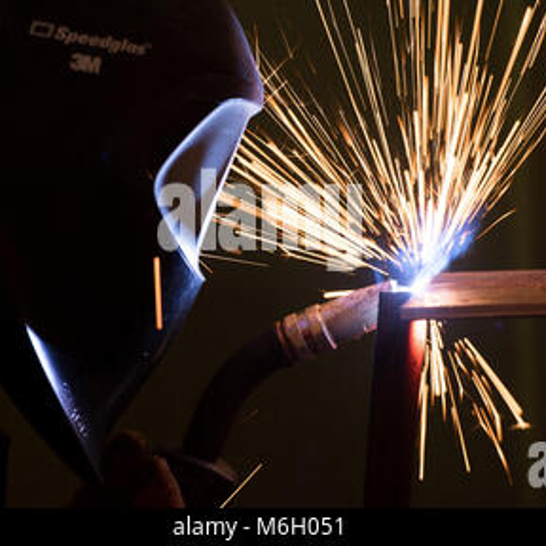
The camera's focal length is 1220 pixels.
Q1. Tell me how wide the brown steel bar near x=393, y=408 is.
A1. 3.0 centimetres.

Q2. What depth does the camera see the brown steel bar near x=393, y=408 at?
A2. 76.4 centimetres.

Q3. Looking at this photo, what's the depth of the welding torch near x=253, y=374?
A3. 84.3 centimetres.

